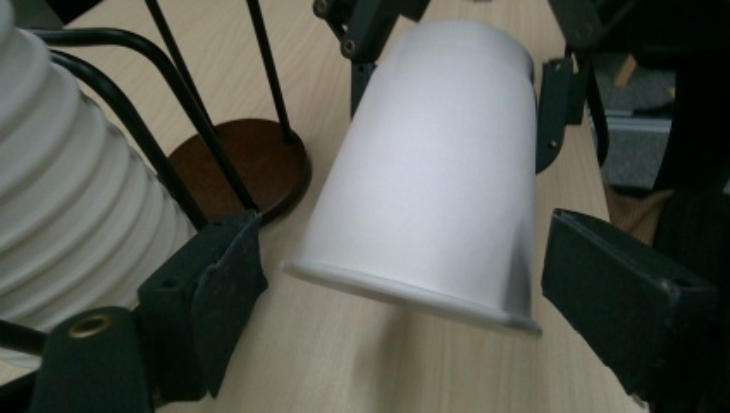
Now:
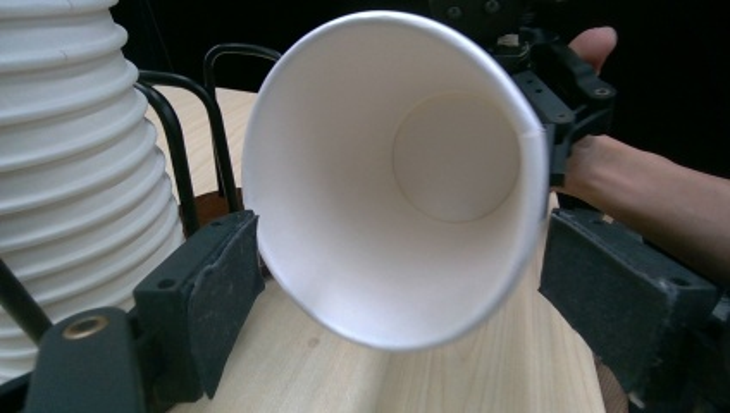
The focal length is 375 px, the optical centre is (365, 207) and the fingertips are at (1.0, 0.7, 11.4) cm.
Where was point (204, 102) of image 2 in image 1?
[150, 58]
